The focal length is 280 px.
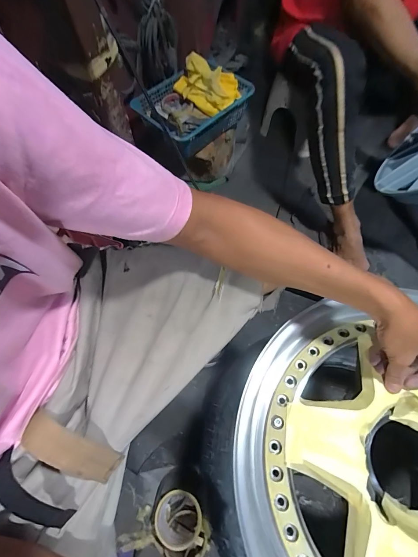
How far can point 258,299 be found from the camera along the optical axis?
14.89 inches

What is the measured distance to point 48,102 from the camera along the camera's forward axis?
181 millimetres

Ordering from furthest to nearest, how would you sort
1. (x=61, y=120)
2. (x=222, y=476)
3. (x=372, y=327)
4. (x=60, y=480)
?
(x=222, y=476), (x=372, y=327), (x=60, y=480), (x=61, y=120)

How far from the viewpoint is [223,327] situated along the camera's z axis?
0.377m

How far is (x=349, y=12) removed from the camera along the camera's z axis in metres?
0.664

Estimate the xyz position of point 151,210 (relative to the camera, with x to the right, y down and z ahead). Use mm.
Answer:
(-51, -61, 256)

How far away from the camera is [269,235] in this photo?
315 mm

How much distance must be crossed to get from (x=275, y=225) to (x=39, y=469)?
0.417 meters

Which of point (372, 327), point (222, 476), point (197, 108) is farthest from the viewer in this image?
point (197, 108)

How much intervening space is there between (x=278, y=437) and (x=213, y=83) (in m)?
0.901

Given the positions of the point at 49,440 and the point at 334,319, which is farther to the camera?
the point at 334,319

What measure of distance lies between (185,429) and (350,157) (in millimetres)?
1129

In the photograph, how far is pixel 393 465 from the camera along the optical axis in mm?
608

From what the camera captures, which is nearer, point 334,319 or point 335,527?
point 334,319

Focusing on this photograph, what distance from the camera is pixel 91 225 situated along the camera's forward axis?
0.256 m

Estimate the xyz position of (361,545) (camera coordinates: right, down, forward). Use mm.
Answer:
(171, 298, 313)

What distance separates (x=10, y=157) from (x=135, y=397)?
30.6 cm

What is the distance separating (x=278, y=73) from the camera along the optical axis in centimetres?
97.3

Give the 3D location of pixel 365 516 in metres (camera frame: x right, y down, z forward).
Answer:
(0.179, 0.273, 0.322)

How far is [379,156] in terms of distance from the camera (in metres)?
1.095

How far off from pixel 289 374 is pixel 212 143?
71.3 centimetres

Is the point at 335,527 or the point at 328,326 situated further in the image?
the point at 335,527

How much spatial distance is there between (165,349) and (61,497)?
0.215 m
